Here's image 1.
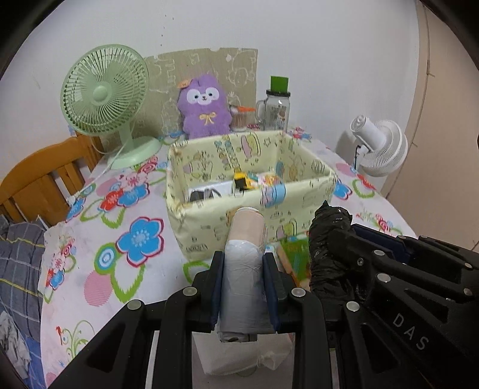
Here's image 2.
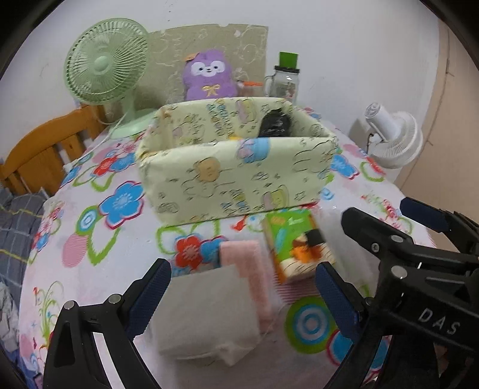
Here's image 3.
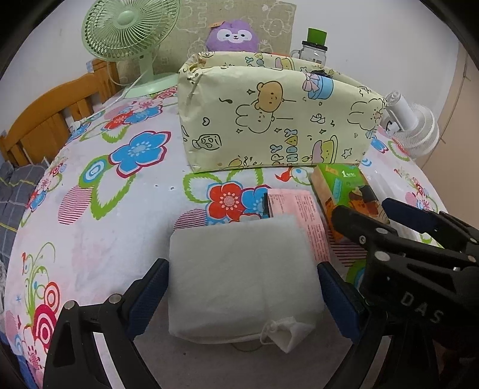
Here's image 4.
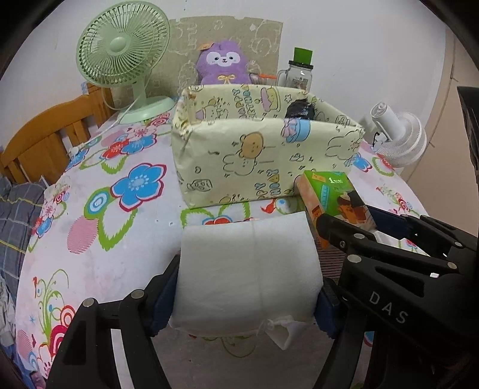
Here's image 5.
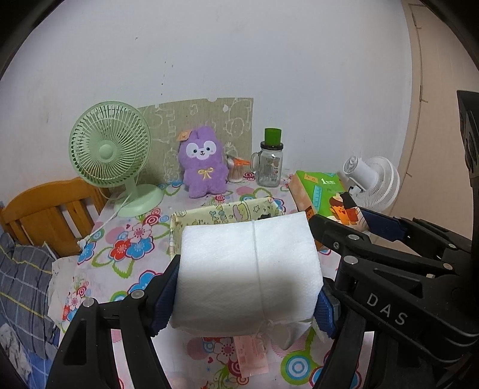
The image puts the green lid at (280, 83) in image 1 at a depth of 0.417 m.
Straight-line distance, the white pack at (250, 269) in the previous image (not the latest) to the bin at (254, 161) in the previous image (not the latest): 0.097 m.
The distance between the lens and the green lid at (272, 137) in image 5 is 0.508 m.
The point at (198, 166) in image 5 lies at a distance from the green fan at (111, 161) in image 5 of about 0.247 m.
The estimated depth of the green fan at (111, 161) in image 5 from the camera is 0.324 m.
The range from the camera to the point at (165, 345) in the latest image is 0.203 m.
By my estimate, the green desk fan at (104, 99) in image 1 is 0.240 m from the camera.
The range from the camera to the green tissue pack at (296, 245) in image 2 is 0.164 m.
